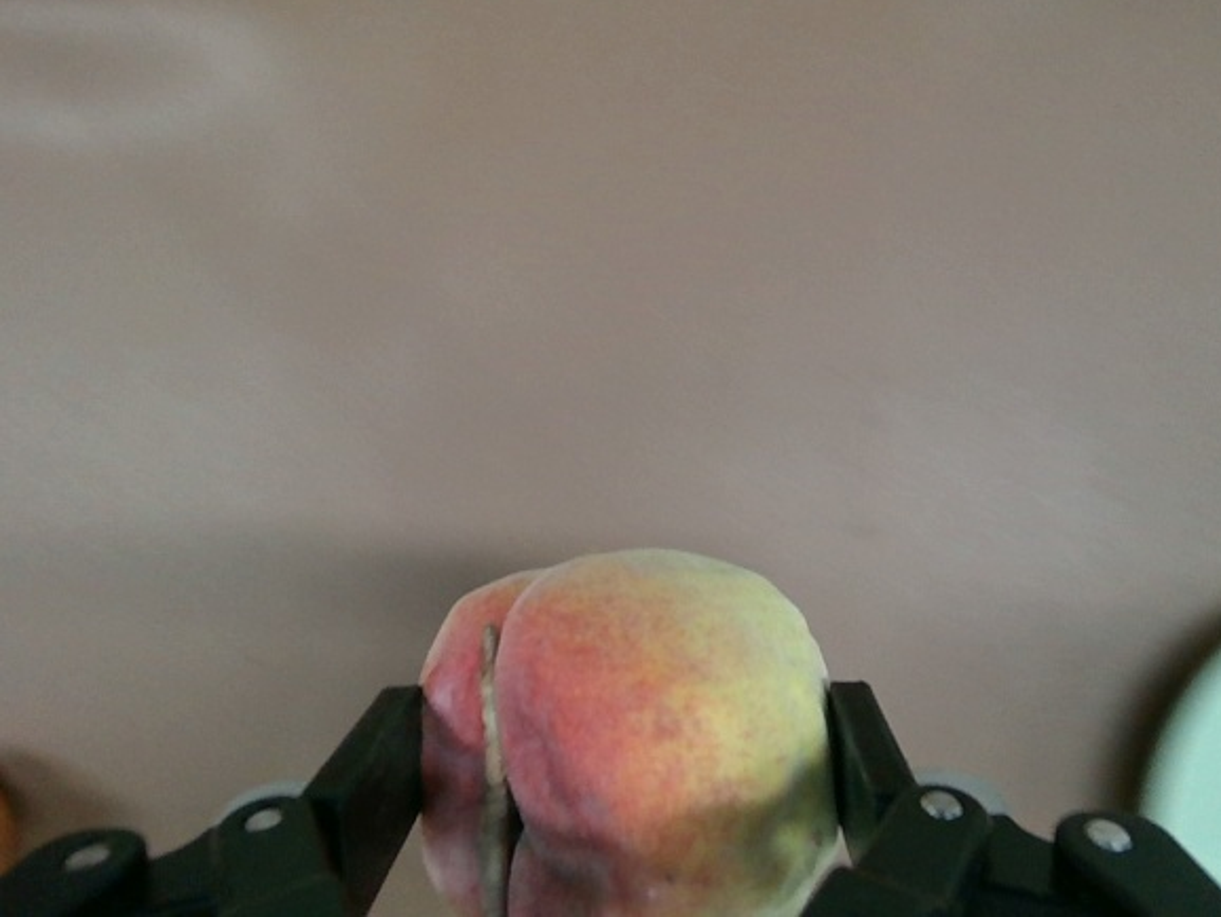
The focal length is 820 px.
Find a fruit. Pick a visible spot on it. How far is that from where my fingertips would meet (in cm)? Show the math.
Where the fingertips would meet: pixel (627, 710), depth: about 16.4 cm
Fruit: pixel (660, 683), depth: about 12.3 cm
Ahead = object depth - fingertip depth = 12.3 - 16.4 = -4.1 cm
Right of the fingertips: about 0.8 cm
Down from the fingertips: about -1.9 cm
Distance = sqrt(ahead^2 + right^2 + down^2) = sqrt((-4.1)^2 + 0.8^2 + (-1.9)^2) = 4.6 cm
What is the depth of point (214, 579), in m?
0.355
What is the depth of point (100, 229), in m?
0.381
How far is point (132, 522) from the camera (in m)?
0.359
